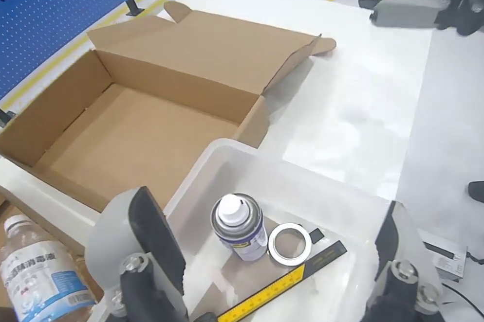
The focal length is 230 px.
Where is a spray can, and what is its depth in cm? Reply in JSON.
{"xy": [238, 227], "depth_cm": 18.7}
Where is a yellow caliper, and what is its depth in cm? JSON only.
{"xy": [276, 286], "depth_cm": 25.1}
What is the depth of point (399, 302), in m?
0.074
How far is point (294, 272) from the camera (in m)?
0.259
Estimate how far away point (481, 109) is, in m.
1.305
